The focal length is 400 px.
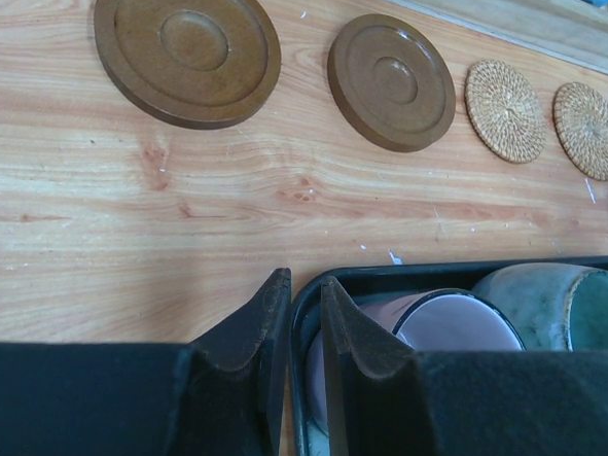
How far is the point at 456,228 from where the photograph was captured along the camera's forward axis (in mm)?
306

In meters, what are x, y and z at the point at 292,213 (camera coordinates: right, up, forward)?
(-0.007, 0.009, 0.253)

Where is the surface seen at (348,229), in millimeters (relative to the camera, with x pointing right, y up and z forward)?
(29, -1, 267)

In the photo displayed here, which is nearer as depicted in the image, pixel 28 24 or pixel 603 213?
pixel 28 24

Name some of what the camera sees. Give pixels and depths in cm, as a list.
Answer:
- purple cup (455, 327): 20.7 cm

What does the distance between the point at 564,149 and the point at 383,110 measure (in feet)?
0.719

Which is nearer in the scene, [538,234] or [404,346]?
[404,346]

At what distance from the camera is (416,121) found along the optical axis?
299 millimetres

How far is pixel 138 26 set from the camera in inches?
9.04

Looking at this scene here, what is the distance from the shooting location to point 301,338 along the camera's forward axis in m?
0.233

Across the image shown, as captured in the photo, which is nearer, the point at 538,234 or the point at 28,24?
the point at 28,24

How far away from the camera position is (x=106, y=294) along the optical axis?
7.90 inches

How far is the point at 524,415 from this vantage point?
3.1cm

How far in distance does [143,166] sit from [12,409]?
8.18 inches

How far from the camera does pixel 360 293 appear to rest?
254 mm

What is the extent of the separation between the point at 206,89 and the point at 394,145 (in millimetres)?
135

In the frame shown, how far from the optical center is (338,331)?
0.299 feet

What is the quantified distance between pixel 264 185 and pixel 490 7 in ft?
0.864
